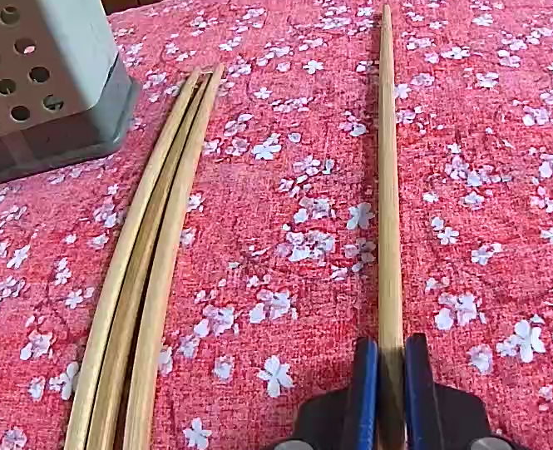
- Tell me: point [534, 158] or point [399, 30], which is nearer the camera? Reply in plain English.
- Point [534, 158] is nearer the lens.
- Does point [122, 162] lie beyond 100 mm of the camera?
- yes
- Figure out whether point [481, 72] or point [229, 328] is nearer the camera. Reply in plain English.
- It looks like point [229, 328] is nearer.
- Let me check the distance from point [239, 434] to point [229, 328]. (in millimeters) No need to be exact. Reply in plain English.
- They're about 31 mm apart.
